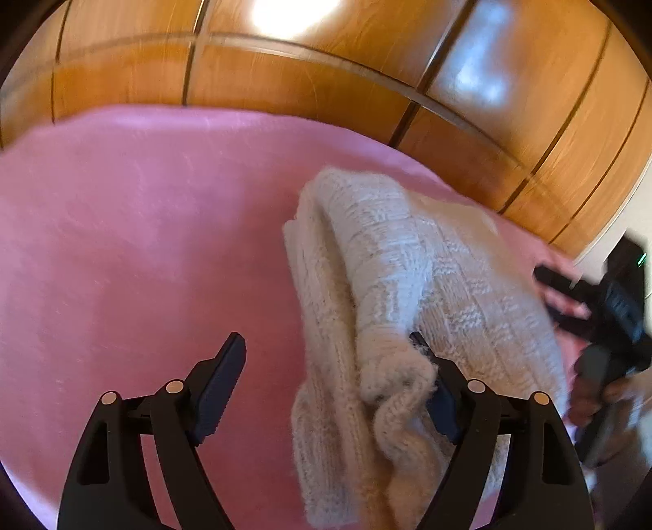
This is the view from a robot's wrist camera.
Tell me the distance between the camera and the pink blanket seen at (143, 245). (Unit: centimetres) About 16.7 centimetres
